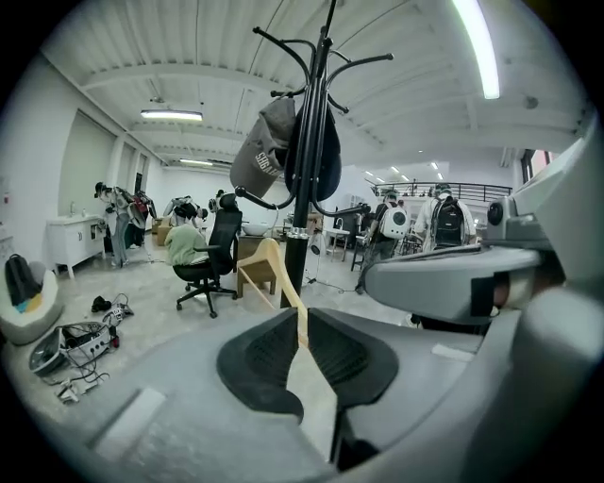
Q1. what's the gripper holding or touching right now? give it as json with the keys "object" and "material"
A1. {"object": "clothes hanger", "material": "wood"}

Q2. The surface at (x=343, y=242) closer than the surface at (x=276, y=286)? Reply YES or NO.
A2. NO

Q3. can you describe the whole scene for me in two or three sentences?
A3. it's a fisheye view of a bright, white-walled workshop or lab with a ribbed white ceiling and a shiny floor. a black stand with curved hooks is right in front, with a grey bag and something dark hanging from it. farther back there's someone in a green top by a black office chair, plus several pieces of robot-like equipment with backpacks or jackets on them.

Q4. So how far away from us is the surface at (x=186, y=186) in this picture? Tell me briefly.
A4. 414 centimetres.

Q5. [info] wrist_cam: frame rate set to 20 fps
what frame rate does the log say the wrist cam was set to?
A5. 20 fps

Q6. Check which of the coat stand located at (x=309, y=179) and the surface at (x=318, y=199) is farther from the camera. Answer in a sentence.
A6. It would be the surface at (x=318, y=199).

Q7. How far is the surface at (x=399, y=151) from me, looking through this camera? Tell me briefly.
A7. Estimated at 269 centimetres.

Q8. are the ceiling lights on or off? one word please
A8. on

